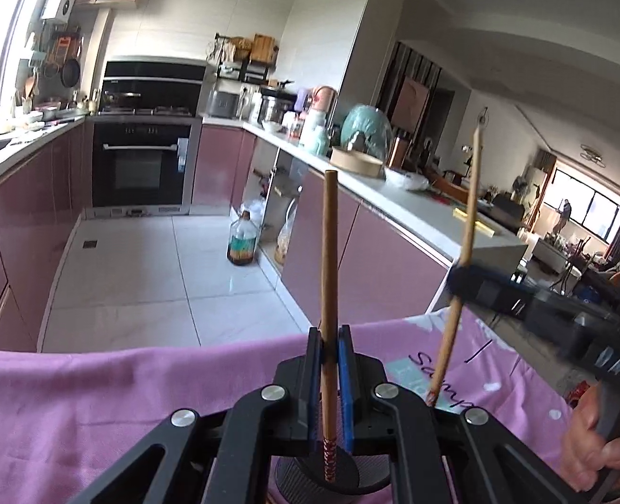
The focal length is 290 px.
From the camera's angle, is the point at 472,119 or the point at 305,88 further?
the point at 472,119

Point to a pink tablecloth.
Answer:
(87, 409)

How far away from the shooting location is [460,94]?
138.85 inches

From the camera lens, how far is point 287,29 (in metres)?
2.097

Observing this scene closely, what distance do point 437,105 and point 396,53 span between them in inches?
42.57

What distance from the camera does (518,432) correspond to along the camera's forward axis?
0.282 metres

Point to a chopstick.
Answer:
(327, 285)

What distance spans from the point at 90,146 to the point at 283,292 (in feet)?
5.529

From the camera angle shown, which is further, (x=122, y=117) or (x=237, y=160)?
(x=237, y=160)

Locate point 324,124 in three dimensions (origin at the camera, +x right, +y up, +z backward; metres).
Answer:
(0.075, 0.741, -1.583)

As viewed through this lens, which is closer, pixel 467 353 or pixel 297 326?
pixel 467 353

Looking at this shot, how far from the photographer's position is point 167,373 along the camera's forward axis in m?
0.272

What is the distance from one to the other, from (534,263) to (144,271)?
478.7 centimetres

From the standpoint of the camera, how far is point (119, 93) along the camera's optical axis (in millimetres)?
1664

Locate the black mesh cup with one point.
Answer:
[319, 481]

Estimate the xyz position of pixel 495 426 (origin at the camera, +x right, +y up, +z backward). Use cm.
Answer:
(5.0, -4.7, -5.7)

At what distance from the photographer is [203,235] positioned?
2010 mm

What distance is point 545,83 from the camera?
6.827 feet

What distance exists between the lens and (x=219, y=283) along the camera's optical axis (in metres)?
1.599

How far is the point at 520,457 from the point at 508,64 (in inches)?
147.77
